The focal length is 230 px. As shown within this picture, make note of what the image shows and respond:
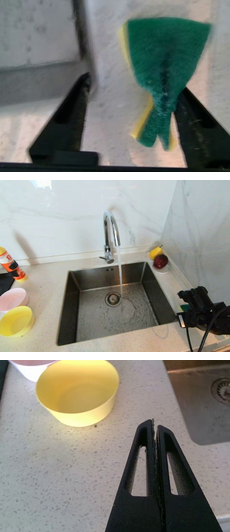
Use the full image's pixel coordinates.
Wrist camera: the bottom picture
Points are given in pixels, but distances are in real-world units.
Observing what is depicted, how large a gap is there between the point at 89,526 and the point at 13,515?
3.85 inches

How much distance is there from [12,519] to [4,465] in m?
0.080

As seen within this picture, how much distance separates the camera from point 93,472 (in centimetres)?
31.2

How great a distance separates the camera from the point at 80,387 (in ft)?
1.257

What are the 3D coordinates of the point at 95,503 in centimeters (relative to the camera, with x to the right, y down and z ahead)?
(-2.4, 7.2, 29.0)

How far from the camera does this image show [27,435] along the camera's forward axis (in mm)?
353

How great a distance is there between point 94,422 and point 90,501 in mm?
119

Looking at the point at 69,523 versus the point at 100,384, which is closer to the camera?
the point at 69,523

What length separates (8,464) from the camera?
0.331 metres

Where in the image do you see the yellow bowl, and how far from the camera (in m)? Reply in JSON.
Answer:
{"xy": [78, 390], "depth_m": 0.380}

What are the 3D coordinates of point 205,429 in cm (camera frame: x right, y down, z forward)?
(23.4, -4.2, 56.6)

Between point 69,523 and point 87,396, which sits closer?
point 69,523

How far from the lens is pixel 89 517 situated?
282 millimetres

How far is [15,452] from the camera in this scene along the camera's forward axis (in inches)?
13.43

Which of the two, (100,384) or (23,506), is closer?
(23,506)

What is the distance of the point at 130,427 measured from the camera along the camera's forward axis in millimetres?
343

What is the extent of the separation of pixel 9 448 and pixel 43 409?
8.0cm

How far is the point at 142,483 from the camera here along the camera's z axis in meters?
0.291
